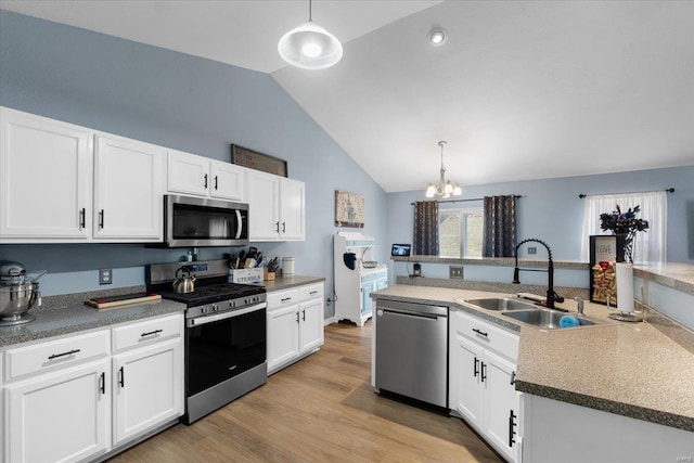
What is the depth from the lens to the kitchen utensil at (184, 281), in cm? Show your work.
Opposite edges: (184, 266), (184, 293)
Real size parallel to the image plane ≈ 23.5 cm
Apparent size = 293 - 266 = 27 px
Focal length ≈ 300 px
Distance from the camera = focal length × real size / apparent size = 300 × 23.5 / 27 = 261.1 cm
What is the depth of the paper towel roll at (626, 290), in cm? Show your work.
Opposite edges: (623, 262), (625, 313)
Real size parallel to the image plane ≈ 28.2 cm
Apparent size = √((625 - 623)² + (313 - 262)²) = 51 px
Distance from the camera = focal length × real size / apparent size = 300 × 28.2 / 51 = 165.9 cm
